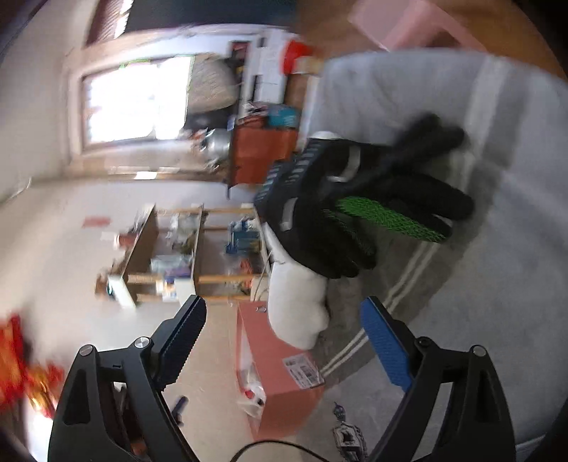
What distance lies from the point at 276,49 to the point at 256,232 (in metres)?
1.784

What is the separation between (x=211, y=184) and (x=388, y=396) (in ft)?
6.163

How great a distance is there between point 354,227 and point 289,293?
0.526ft

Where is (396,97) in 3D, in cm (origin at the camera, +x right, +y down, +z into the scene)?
(11.3, -13.3, 15.5)

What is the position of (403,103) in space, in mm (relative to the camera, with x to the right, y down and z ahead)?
(116, -123, 149)

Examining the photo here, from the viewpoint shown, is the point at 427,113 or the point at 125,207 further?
the point at 125,207

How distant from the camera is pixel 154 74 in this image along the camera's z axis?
159.4cm

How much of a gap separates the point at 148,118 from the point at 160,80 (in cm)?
47.0

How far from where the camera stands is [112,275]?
2.276ft

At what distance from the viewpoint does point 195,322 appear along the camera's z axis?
95 mm

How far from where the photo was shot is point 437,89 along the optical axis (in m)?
0.109

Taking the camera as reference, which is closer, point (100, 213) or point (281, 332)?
point (281, 332)

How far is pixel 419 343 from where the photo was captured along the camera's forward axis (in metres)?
0.066

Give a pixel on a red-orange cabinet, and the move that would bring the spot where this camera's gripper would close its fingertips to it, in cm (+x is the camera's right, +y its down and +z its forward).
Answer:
[262, 152], offset (-11.4, -61.4, 131.0)

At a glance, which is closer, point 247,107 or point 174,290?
point 174,290

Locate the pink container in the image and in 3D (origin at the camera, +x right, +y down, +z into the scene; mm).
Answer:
[277, 366], at (-3, 260, 375)

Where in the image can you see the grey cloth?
[497,248]

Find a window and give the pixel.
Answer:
(138, 99)

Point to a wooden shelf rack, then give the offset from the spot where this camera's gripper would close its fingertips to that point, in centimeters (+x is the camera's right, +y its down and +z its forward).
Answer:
(191, 256), offset (-38.2, 5.6, 76.2)

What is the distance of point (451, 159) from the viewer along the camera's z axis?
112mm

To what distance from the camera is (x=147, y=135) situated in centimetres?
201.9

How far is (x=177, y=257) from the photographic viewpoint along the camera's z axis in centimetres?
87.3
